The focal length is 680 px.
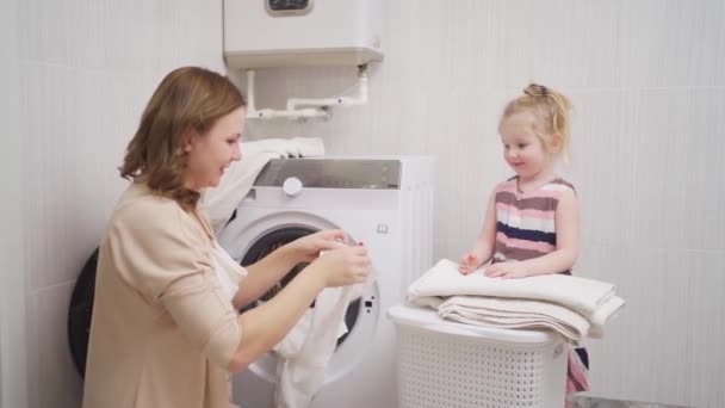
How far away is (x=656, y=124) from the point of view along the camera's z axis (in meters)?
2.11

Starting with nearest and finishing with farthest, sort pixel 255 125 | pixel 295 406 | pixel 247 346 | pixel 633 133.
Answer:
pixel 247 346, pixel 295 406, pixel 633 133, pixel 255 125

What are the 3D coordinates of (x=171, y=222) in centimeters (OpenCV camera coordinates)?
(-32, 3, 112)

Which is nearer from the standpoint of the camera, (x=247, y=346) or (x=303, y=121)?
(x=247, y=346)

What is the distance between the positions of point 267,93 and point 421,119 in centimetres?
59

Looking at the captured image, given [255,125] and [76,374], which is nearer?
[76,374]

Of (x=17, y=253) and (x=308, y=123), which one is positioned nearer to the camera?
(x=17, y=253)

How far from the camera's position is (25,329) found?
145 centimetres

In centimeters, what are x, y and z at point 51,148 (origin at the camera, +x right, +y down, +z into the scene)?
(-70, -12, 152)

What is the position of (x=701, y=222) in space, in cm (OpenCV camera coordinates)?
(105, 6, 210)

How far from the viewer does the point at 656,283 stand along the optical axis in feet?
7.04

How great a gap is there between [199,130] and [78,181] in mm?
568

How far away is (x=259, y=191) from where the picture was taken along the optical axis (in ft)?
6.37

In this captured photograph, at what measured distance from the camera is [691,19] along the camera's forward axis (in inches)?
80.9

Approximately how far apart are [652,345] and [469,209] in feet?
2.39

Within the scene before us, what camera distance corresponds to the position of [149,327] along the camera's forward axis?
46.8 inches

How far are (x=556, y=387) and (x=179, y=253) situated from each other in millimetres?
907

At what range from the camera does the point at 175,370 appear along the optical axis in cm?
123

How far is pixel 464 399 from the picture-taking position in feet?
4.84

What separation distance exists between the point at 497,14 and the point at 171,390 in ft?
5.25

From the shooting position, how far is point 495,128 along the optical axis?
2271 mm

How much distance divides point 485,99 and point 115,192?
122 centimetres

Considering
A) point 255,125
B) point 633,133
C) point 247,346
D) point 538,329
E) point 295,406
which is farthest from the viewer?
point 255,125
